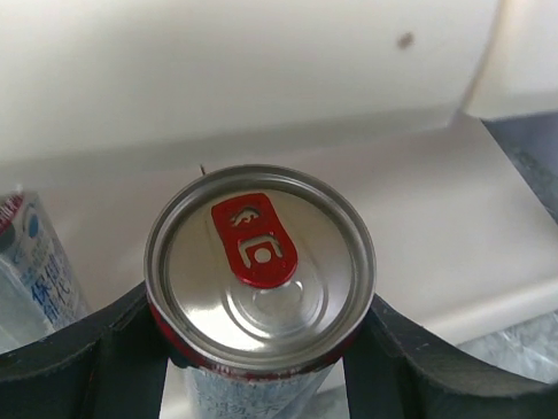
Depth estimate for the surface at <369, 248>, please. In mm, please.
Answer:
105 millimetres.
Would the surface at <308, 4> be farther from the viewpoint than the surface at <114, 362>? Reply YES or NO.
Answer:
NO.
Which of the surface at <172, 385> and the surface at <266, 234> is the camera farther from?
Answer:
The surface at <172, 385>.
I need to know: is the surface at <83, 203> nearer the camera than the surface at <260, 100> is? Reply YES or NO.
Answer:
NO.
